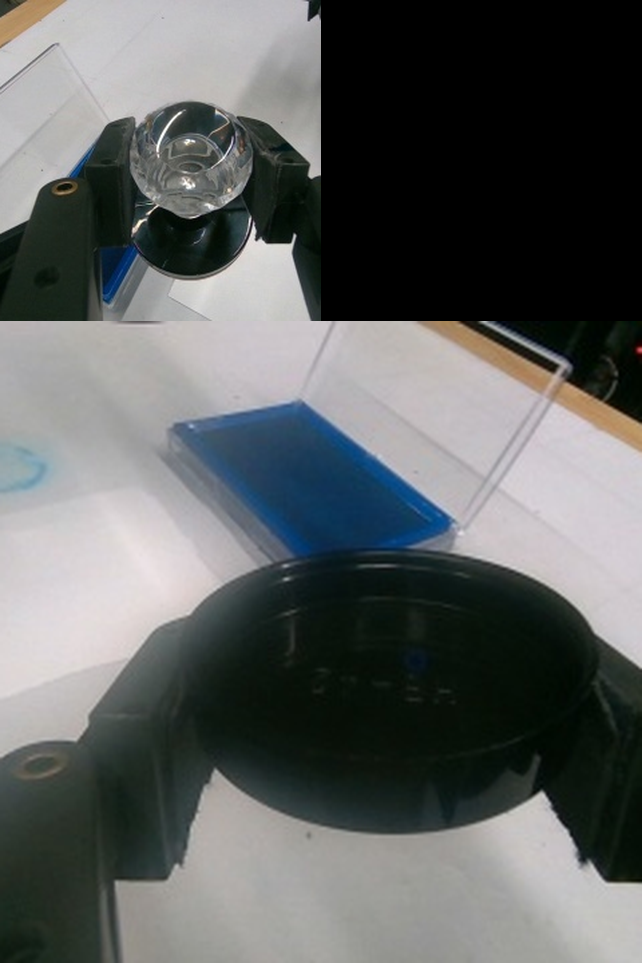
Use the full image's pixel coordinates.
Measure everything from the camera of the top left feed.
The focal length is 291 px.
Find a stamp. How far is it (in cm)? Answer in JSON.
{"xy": [190, 160], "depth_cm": 9.9}
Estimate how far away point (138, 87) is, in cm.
32.9
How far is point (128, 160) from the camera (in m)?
0.094
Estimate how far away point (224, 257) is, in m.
0.108
